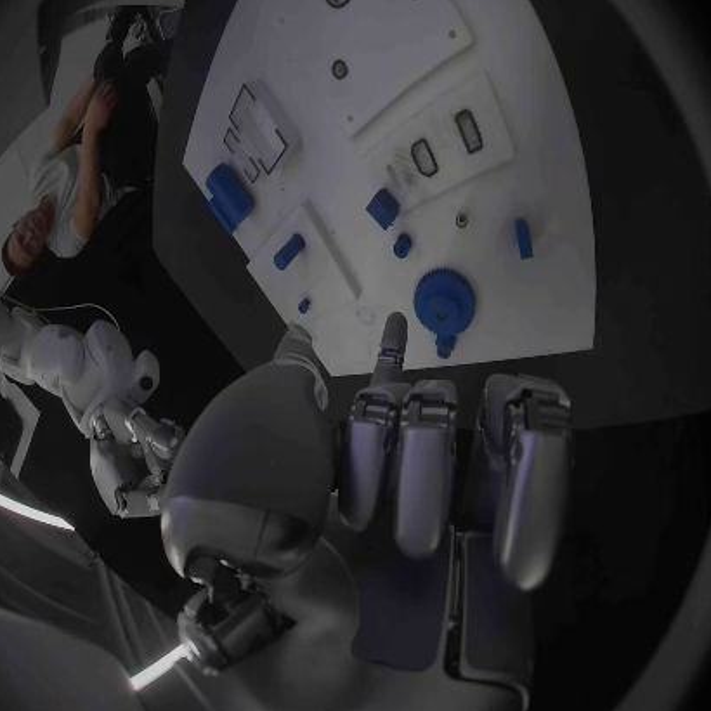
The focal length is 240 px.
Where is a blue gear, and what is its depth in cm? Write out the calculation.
Position in the image: (446, 302)
Opposite edges: (428, 274), (461, 331)
Size in pixels = √((461 - 428)² + (331 - 274)²) = 66 px
Real size ≈ 5.5 cm
Distance from the camera = focal length · real size / size in pixels = 240 · 5.5 / 66 = 20.0 cm
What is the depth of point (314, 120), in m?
0.166
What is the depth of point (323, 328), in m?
0.352
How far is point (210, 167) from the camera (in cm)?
25.0
